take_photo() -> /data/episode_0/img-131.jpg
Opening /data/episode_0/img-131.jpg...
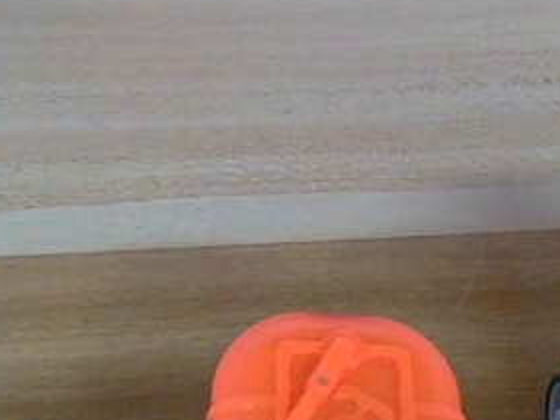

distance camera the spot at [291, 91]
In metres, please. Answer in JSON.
{"result_m": 0.147}

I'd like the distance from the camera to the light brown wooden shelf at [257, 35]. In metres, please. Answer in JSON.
{"result_m": 0.157}

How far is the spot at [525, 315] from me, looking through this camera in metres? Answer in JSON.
{"result_m": 0.118}

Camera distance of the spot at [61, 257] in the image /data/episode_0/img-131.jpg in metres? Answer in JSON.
{"result_m": 0.126}

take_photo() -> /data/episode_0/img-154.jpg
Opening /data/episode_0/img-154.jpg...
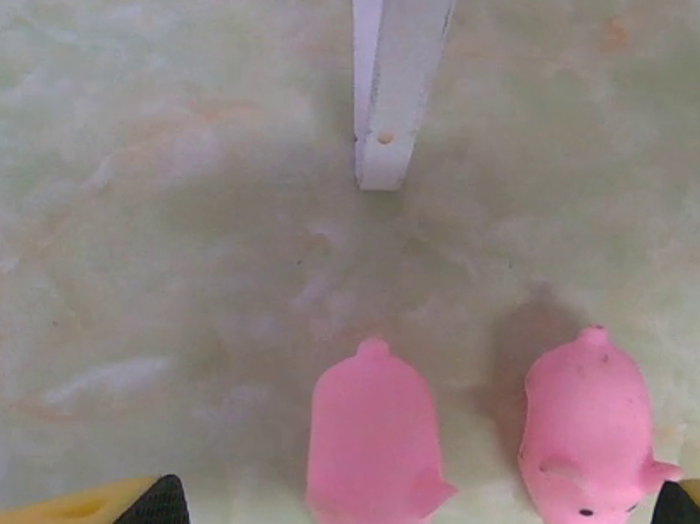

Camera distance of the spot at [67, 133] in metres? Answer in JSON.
{"result_m": 0.184}

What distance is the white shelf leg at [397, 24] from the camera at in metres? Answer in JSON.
{"result_m": 0.112}

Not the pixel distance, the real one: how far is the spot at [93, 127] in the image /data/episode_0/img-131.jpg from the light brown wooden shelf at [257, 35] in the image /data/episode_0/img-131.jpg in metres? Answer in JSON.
{"result_m": 0.038}

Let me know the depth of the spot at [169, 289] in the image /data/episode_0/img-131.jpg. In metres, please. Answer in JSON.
{"result_m": 0.122}

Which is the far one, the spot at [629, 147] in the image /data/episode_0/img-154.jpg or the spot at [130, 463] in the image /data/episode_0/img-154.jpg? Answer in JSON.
{"result": "spot at [629, 147] in the image /data/episode_0/img-154.jpg"}

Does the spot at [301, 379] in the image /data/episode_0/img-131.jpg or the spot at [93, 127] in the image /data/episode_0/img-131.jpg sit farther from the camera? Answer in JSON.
{"result": "spot at [93, 127] in the image /data/episode_0/img-131.jpg"}

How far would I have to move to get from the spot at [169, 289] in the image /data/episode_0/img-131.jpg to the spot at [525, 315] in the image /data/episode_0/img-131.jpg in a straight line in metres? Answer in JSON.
{"result_m": 0.055}

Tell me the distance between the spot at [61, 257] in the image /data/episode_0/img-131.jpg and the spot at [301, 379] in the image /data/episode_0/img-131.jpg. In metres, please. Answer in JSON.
{"result_m": 0.063}

